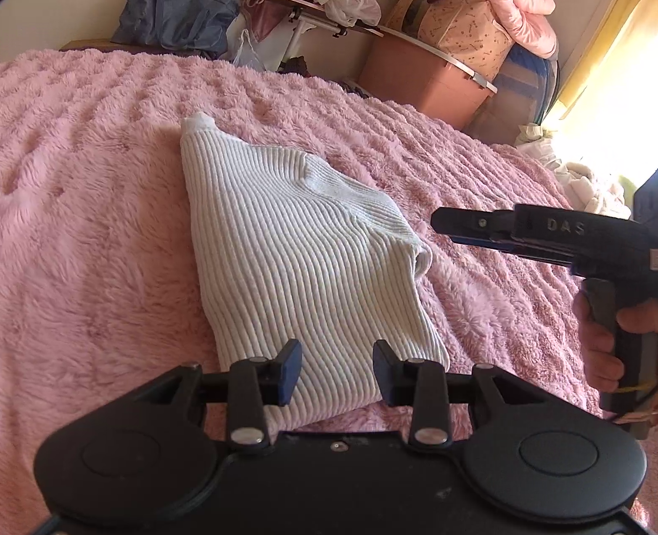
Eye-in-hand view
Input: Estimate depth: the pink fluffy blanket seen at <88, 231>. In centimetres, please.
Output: 19.2 centimetres
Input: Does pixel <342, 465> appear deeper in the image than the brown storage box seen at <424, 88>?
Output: no
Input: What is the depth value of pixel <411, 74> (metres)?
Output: 1.155 metres
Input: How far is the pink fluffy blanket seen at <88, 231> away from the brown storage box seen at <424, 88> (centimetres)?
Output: 131.8 centimetres
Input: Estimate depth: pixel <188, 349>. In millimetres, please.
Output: 185 millimetres
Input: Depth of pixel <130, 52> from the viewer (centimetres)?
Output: 83.0 centimetres
